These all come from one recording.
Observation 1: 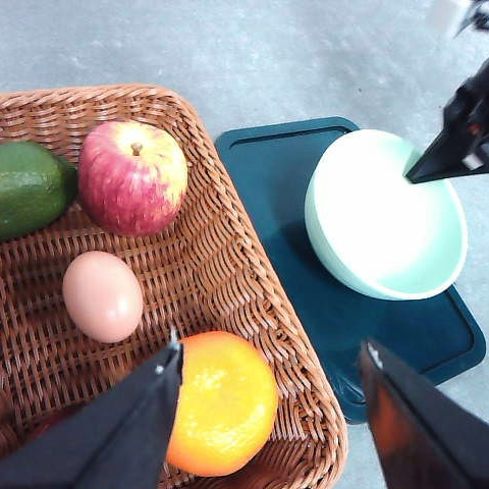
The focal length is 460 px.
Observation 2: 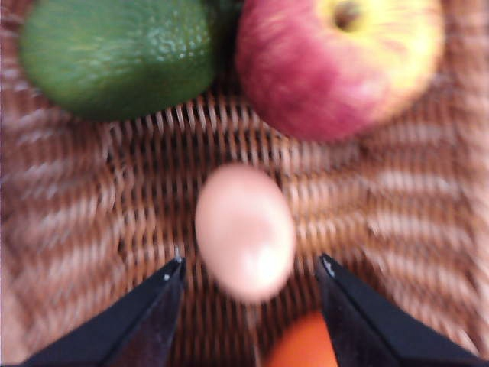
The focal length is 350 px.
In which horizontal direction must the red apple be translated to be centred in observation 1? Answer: right
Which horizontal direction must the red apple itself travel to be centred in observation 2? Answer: left
